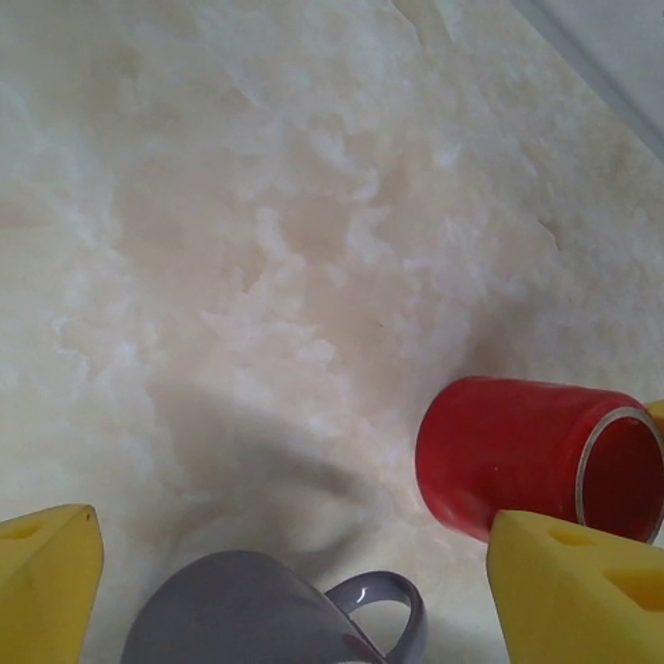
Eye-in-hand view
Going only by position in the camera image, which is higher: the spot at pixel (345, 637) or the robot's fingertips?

The robot's fingertips.

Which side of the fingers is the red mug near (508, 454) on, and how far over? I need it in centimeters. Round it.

Right: 10cm.

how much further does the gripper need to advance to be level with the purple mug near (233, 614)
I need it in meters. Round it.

0.06m.

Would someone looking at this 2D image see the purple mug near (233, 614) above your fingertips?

No.

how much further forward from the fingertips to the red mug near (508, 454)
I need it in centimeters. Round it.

13cm.

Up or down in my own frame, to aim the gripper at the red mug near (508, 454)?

Down.

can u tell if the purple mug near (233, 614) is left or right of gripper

Left.

